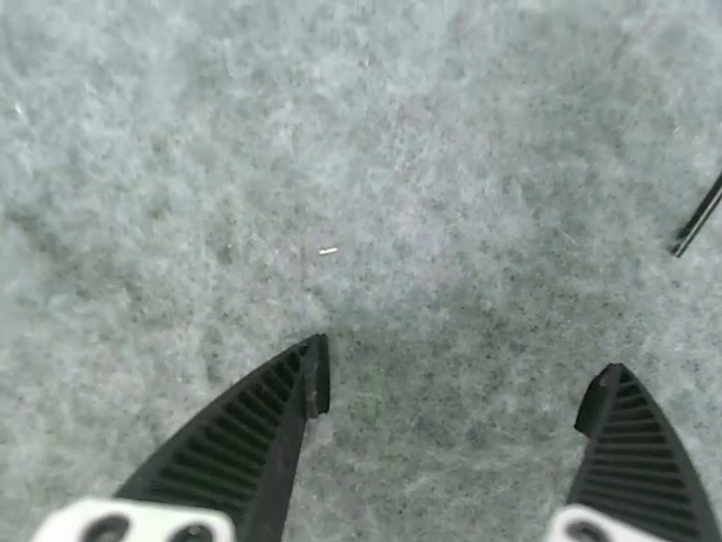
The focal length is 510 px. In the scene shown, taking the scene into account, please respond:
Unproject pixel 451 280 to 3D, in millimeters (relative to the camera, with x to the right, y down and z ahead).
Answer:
(20, 2, 128)

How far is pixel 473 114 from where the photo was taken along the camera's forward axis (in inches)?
4.95

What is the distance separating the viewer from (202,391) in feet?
0.389

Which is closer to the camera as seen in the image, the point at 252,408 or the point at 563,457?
the point at 252,408

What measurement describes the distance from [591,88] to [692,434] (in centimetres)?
9.9

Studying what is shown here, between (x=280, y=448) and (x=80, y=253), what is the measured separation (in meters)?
0.063

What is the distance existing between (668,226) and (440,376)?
0.243ft

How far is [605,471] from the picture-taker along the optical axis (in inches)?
3.64

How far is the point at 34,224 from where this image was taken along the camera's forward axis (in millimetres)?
111

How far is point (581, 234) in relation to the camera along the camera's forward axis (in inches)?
5.25

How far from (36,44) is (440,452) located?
132mm

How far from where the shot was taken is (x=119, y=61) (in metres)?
0.111

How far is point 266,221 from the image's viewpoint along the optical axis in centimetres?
11.9

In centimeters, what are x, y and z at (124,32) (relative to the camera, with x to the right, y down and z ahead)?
(-5.4, -5.2, 11.1)

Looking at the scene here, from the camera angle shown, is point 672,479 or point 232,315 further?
point 232,315

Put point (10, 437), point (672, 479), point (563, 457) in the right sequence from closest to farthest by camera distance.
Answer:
point (672, 479), point (10, 437), point (563, 457)

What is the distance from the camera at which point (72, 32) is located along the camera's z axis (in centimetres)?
10.9

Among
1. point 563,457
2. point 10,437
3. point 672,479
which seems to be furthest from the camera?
point 563,457

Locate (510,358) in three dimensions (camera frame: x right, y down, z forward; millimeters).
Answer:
(36, 23, 132)

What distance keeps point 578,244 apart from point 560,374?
3.5cm

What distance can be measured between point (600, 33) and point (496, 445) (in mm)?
109

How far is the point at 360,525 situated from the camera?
0.128 metres

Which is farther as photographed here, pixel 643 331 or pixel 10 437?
pixel 643 331
